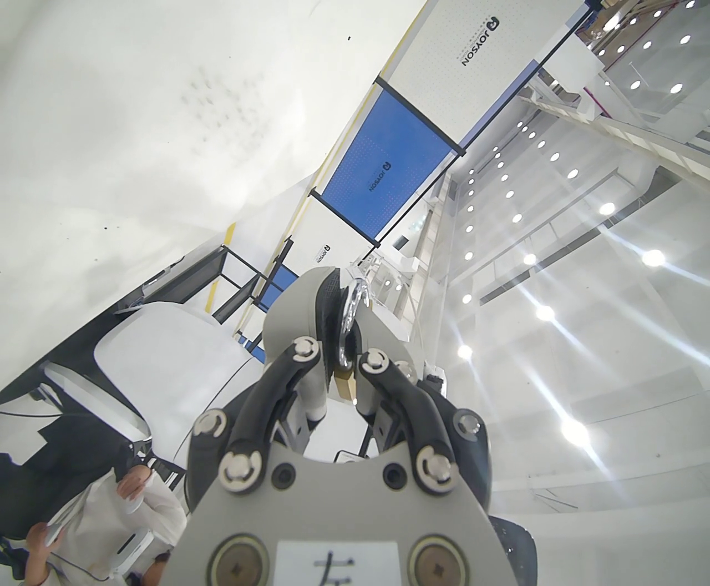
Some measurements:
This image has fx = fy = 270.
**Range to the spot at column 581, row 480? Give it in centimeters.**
roughly 542.8 cm

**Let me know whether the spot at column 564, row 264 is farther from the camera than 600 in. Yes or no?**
no

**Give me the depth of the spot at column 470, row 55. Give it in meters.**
roughly 2.215 m

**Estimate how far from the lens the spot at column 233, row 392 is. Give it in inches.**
roughly 17.9 in

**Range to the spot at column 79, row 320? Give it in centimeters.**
roughly 25.0 cm

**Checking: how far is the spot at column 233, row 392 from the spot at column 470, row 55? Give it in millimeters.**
roughly 3167 mm

